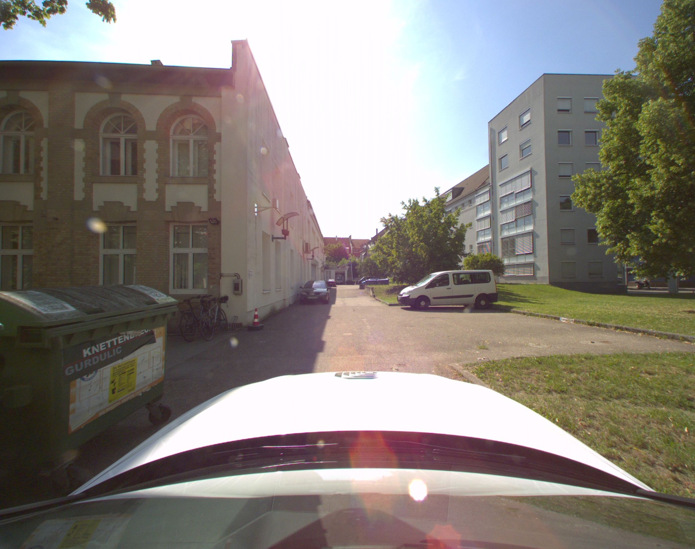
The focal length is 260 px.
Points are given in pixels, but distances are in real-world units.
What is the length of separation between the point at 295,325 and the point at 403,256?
13457 millimetres

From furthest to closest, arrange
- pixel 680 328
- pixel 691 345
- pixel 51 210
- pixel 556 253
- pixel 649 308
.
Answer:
pixel 556 253, pixel 649 308, pixel 51 210, pixel 680 328, pixel 691 345

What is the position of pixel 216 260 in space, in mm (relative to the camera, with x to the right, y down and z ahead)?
(-4221, -394, 8068)

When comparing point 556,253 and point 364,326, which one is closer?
point 364,326

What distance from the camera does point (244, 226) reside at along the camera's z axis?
8022 mm

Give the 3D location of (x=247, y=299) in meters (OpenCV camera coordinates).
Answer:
(-3.23, 0.80, 7.98)

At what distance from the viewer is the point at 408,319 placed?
9.20 metres

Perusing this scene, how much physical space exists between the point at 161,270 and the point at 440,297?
11.3m

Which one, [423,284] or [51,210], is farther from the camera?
[423,284]

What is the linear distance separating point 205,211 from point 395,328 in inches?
268

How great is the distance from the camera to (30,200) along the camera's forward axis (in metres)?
7.84

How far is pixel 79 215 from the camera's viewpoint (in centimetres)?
786

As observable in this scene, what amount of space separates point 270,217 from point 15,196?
24.4ft

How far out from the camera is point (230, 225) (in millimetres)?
7994

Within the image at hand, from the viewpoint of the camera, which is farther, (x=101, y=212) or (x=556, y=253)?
(x=556, y=253)

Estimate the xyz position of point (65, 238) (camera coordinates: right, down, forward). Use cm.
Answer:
(-852, -100, 773)

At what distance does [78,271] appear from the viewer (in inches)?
309

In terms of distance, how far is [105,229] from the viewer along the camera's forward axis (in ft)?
27.0

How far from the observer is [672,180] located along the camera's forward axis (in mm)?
8970

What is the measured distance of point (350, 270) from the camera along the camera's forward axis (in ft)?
247

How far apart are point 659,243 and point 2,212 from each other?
21.9 m

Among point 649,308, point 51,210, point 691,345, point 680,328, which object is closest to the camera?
point 691,345

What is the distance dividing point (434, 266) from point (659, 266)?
11282mm
